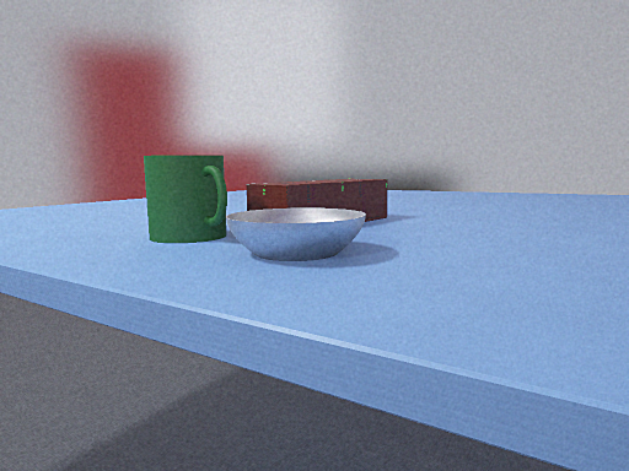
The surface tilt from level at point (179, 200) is 90 degrees.
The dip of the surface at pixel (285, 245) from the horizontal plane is 51 degrees.
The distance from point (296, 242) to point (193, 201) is 17.4 centimeters.
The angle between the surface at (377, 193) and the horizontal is 90 degrees.
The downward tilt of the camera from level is 9 degrees.
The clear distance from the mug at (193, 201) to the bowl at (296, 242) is 2.6 centimeters.
